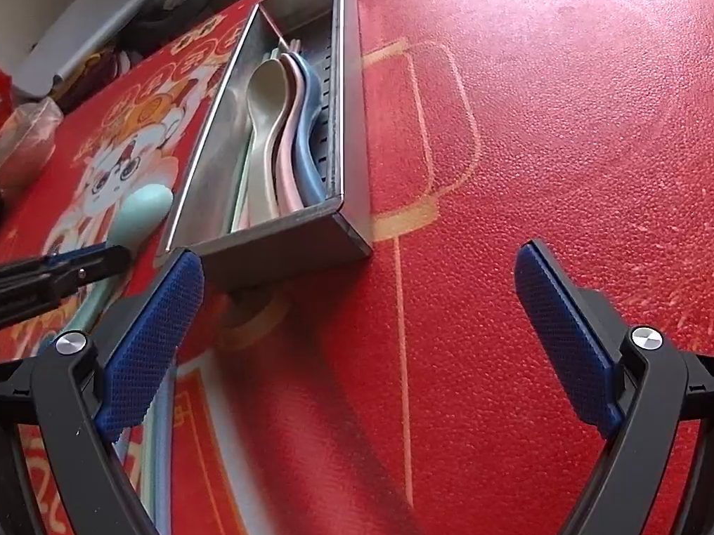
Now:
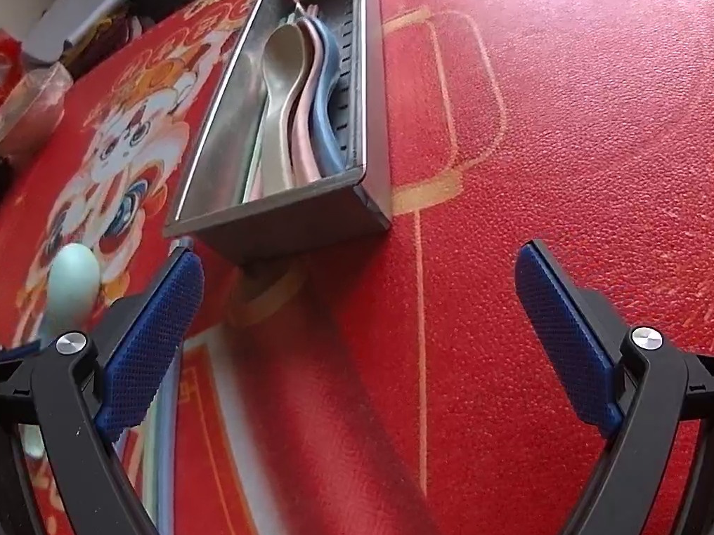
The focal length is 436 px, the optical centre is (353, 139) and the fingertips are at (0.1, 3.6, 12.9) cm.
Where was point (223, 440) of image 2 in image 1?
[216, 460]
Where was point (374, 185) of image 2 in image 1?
[354, 213]
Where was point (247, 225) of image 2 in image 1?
[235, 254]
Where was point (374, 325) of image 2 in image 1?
[357, 347]
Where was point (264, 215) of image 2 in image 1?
[251, 243]
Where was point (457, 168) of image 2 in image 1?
[434, 194]
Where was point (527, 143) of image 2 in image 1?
[501, 168]
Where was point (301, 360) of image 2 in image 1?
[289, 382]
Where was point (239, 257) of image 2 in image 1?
[228, 285]
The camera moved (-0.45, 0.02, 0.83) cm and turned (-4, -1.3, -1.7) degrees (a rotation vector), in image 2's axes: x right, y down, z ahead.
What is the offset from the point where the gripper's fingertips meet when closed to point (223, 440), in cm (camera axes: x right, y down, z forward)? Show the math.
In image 1: (216, 460)
Lens distortion: too large to triangulate
Estimated depth ≈ 13.5 cm
Right of the camera ≈ -5.1 cm
Down from the camera ≈ 11.8 cm
From the fingertips = (right, down, depth) − fingertips = (-5.1, 11.8, 13.5) − (0.1, 3.6, 12.9) = (-5.2, 8.2, 0.6) cm
Would the fingertips close on that exact spot? no
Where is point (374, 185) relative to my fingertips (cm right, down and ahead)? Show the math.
In image 1: (354, 213)
Lens distortion: small
Without the rotation = (354, 213) rotated by (4, 1.3, 1.7) degrees = (362, 182)
Parallax in x = 362 − 374 = -12 px
Pixels from centre = 362 − 353 = 9 px
Depth = (focal length × move right − pixels from centre × move ahead) / parallax = (436 × (-0.45) − 9 × 0.83) / (-12) = (-196.2 − 7.47) / (-12) = -203.67 / (-12) = 17.0 cm
Right of the camera = (x − centre x) × depth / focal length = (374 − 353) × 17.0 / 436 = 0.8 cm
Down from the camera = (y − centre y) × depth / focal length = (185 − 139) × 17.0 / 436 = 1.8 cm
From the fingertips = (right, down, depth) − fingertips = (0.8, 1.8, 17.0) − (0.1, 3.6, 12.9) = (0.7, -1.8, 4.1) cm
Would the fingertips close on that exact spot? no
